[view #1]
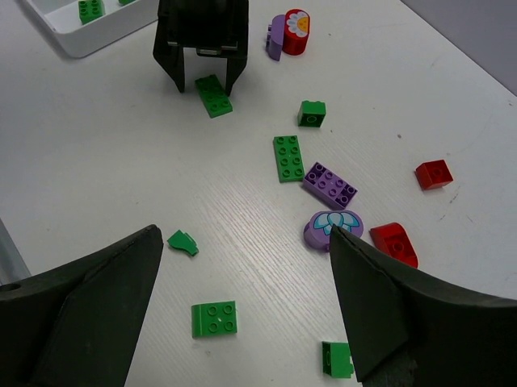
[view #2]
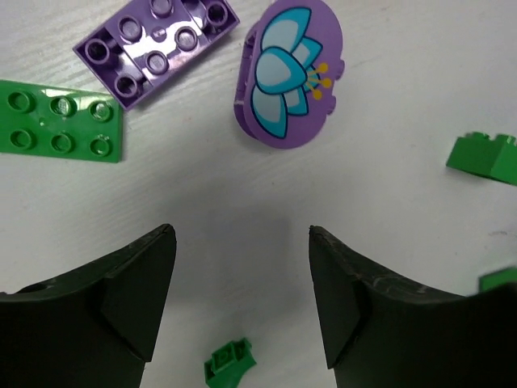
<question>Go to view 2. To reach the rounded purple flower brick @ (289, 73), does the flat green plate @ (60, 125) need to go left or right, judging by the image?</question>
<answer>right</answer>
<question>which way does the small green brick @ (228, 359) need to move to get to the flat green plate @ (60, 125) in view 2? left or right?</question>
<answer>left</answer>
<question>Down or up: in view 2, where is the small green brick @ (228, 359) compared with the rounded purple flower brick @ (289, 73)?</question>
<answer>down</answer>
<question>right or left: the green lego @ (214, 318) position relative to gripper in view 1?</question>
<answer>left</answer>
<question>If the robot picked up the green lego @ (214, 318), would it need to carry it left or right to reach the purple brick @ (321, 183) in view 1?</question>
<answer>right</answer>
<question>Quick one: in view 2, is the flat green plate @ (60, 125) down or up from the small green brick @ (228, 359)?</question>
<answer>up</answer>
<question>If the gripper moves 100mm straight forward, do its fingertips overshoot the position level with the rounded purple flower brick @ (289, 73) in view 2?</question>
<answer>yes</answer>
